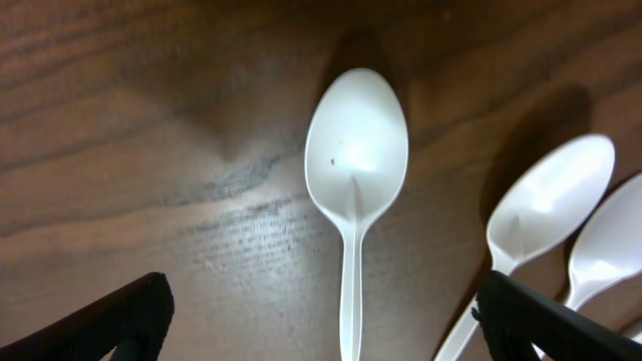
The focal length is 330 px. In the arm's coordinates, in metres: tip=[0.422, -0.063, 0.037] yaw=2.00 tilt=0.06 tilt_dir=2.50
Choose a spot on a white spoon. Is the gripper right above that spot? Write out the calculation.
White spoon: pixel (605, 262)
Spot straight below the gripper: (312, 214)
Offset right in the image ≈ 0.140 m
Offset up in the image ≈ -0.027 m
Image right, in the arm's axes = (cos(yaw), sin(yaw)) = (cos(2.00), sin(2.00)) = (-0.416, 0.909)
Image up, in the arm's axes = (-sin(yaw), cos(yaw)) = (-0.909, -0.416)
Move = offset right · image right + offset up · image up = 0.140 · (-0.416, 0.909) + (-0.027) · (-0.909, -0.416) = (-0.034, 0.138) m
Goal = tip + move = (0.422, -0.063) + (-0.034, 0.138) = (0.388, 0.075) m
Distance to move = √((-0.034)² + 0.138²) = 0.142 m
Lined up (within 0.02 m)? 0.142 ≥ 0.02, so no
